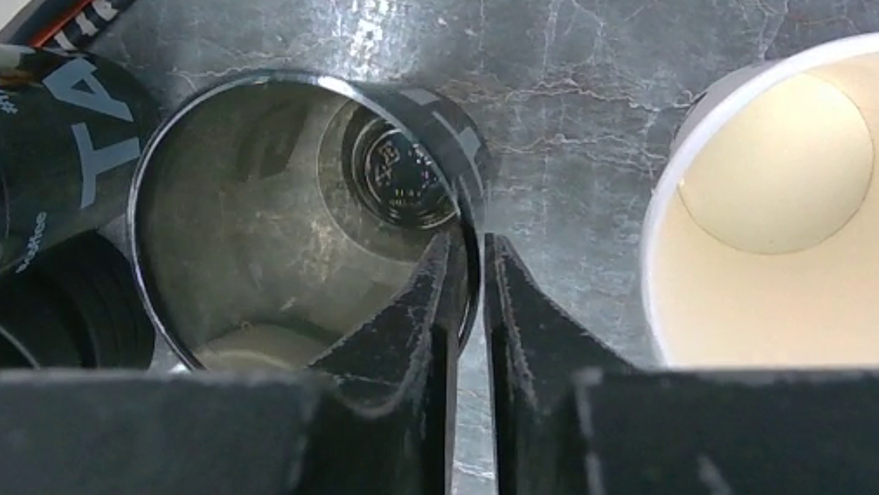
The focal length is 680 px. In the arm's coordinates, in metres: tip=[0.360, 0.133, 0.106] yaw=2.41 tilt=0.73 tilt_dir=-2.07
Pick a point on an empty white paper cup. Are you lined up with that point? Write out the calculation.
Empty white paper cup: at (867, 242)
Where the gripper would land if lowered vertically: (528, 172)
Offset right in the image ~ 0.105 m
Offset up in the image ~ -0.014 m
Image right, in the arm's axes = (cos(yaw), sin(yaw)) = (cos(2.41), sin(2.41)) = (-0.744, 0.668)
Image up, in the arm's axes = (-sin(yaw), cos(yaw)) = (-0.668, -0.744)
Move = offset right * image right + offset up * image up = 0.105 * (-0.744, 0.668) + (-0.014) * (-0.668, -0.744) = (-0.069, 0.081) m
Goal = tip + move = (0.360, 0.133) + (-0.069, 0.081) = (0.291, 0.214) m
Distance to move = sqrt((-0.069)**2 + 0.081**2) = 0.106 m
Lined up (within 0.02 m)? 0.106 >= 0.02, so no
